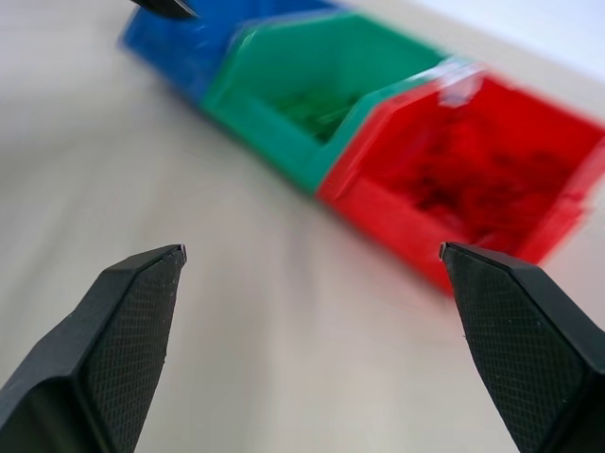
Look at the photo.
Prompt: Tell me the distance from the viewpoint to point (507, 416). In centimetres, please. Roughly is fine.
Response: 7 cm.

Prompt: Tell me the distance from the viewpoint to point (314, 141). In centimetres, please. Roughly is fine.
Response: 24 cm.

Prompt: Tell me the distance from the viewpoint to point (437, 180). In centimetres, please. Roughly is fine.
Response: 26 cm.

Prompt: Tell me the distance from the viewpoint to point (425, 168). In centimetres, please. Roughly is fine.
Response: 25 cm.

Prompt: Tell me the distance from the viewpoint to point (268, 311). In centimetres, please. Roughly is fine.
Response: 20 cm.

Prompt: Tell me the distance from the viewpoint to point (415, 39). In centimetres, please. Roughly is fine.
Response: 31 cm.

